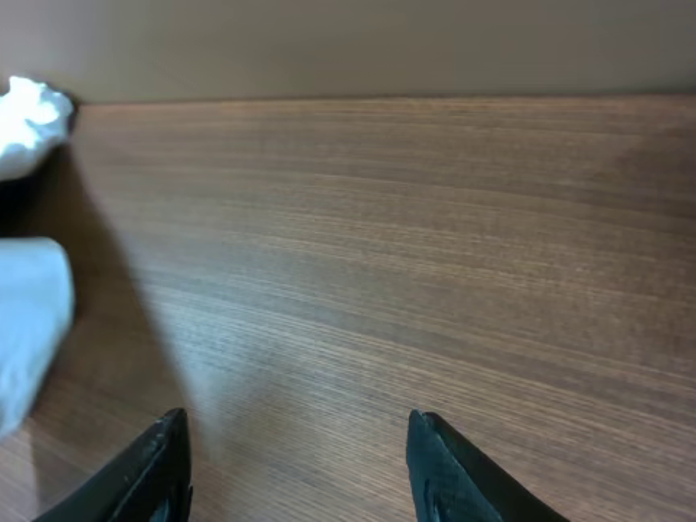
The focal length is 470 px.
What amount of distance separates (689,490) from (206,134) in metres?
0.477

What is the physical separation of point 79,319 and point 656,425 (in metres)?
0.430

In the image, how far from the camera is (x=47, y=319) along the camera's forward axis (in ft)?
1.172

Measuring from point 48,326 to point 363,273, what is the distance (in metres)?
0.256

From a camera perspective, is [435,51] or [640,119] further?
[435,51]

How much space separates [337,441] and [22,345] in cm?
24.6

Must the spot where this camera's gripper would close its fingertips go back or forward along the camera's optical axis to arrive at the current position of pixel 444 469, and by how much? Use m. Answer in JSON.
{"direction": "back", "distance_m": 0.020}

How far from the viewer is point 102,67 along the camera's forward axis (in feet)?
1.762

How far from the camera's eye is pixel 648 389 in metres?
0.262

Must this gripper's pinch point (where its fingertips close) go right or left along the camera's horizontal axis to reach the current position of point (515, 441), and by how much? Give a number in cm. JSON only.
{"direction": "right", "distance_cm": 9.9}

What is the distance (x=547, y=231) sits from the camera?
1.070ft

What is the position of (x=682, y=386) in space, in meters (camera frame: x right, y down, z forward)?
(0.173, 0.065, 0.258)

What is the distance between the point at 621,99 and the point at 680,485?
0.876 ft

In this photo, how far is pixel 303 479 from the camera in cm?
28.2

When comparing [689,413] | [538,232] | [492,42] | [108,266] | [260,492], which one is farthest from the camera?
[108,266]

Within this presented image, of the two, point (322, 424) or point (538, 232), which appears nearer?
point (322, 424)

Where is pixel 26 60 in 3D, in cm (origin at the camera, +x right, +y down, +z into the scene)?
(-41.5, -26.0, 57.0)

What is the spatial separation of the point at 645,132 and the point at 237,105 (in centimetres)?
37.7

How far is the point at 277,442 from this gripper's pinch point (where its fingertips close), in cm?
22.3

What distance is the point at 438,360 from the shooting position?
0.982 ft

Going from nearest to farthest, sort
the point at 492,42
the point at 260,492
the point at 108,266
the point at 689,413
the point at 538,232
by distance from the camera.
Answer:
the point at 689,413 < the point at 260,492 < the point at 538,232 < the point at 492,42 < the point at 108,266

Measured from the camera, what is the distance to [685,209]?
0.308 m

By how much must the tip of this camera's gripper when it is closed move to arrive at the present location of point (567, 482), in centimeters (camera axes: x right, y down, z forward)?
(12.0, 7.8, 15.4)

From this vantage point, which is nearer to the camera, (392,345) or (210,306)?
(392,345)

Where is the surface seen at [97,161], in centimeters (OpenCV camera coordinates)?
(-29.7, -11.8, 53.4)

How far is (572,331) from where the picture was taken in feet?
0.945

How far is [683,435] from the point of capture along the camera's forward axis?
24.7 centimetres
